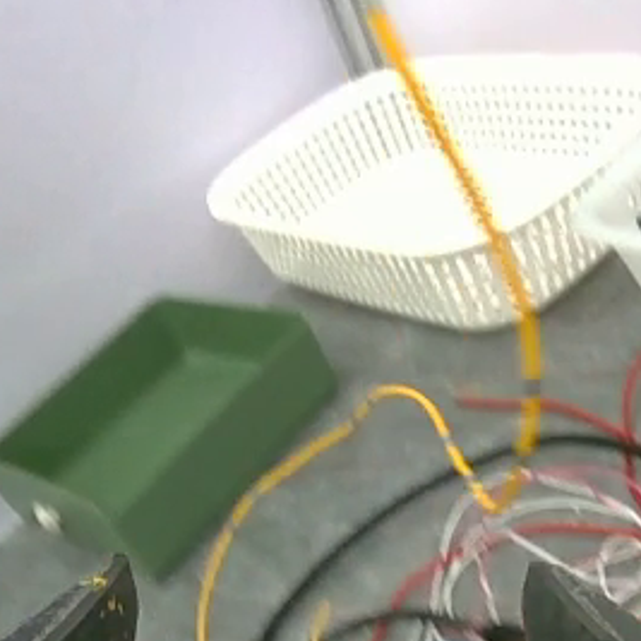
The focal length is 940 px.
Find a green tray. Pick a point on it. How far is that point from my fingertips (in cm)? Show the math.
Where the fingertips would meet: pixel (331, 590), depth ≈ 14.9 cm
Green tray: pixel (147, 442), depth ≈ 70.2 cm
Forward = object depth - fingertip depth = 70.2 - 14.9 = 55.3 cm
Right of the fingertips ≈ -14.5 cm
Down from the fingertips ≈ -3.2 cm
Distance = √(forward² + right² + down²) = √(55.3² + (-14.5)² + (-3.2)²) = 57.3 cm
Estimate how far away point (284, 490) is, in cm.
59.7
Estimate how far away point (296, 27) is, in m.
0.836
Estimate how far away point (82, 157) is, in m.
0.745
